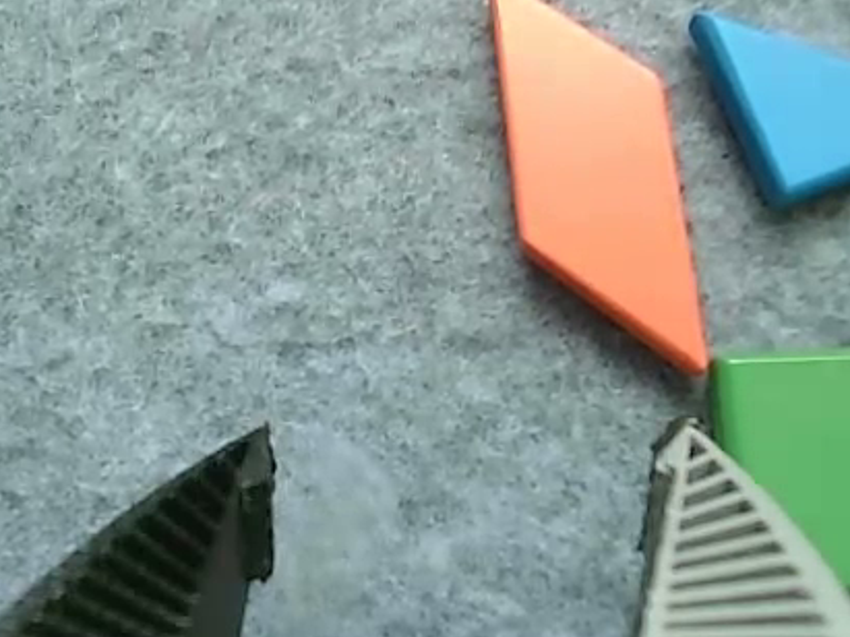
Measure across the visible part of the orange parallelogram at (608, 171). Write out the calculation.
Physical span ≈ 2.5 cm
Edges: (513, 188), (676, 159)
Apparent span = √((676 − 513)² + (188 − 159)²) = 166 px
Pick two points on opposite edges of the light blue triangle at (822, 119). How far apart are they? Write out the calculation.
Physical span ≈ 2.5 cm
Edges: (793, 204), (845, 56)
Apparent span = √((845 − 793)² + (204 − 56)²) = 157 px
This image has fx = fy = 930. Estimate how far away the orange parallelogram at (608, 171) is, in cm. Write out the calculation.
Distance from the camera = focal length × physical span / apparent span = 930 × 2.5 / 166 = 14.0 cm
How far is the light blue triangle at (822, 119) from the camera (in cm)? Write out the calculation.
Distance from the camera = focal length × physical span / apparent span = 930 × 2.5 / 157 = 14.8 cm
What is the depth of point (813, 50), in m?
0.15
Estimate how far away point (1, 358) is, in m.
0.17
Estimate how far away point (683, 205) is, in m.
0.15
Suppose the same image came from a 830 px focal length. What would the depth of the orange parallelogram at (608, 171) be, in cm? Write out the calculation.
Distance from the camera = focal length × physical span / apparent span = 830 × 2.5 / 166 = 12.5 cm
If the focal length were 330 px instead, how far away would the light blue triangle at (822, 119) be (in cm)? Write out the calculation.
Distance from the camera = focal length × physical span / apparent span = 330 × 2.5 / 157 = 5.3 cm
